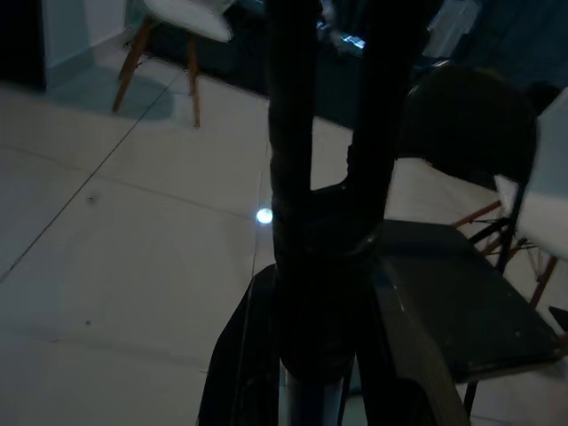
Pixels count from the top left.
Can you tell how far the spot at (115, 223) is from the camera? -> Measured from the camera, the spot at (115, 223) is 0.929 m away.
Which is nearer in depth, the spot at (7, 178) or the spot at (396, 321)? -> Comparing the spot at (7, 178) and the spot at (396, 321), the smaller distance from the camera belongs to the spot at (396, 321).
The spot at (24, 246) or the spot at (385, 351): which one is nearer the camera? -> Comparing the spot at (24, 246) and the spot at (385, 351), the smaller distance from the camera belongs to the spot at (385, 351).
How far is the spot at (25, 227) to the spot at (7, 178)? -> distance from the spot at (25, 227) to the spot at (7, 178) is roughly 0.173 m
Please report the distance between the lens and the spot at (25, 227). -> The z-distance from the camera to the spot at (25, 227) is 0.844 m.
Could you work out the distance between the spot at (396, 321) and the spot at (115, 223)? -> In the real scene, the spot at (396, 321) and the spot at (115, 223) are separated by 0.977 m, point to point.
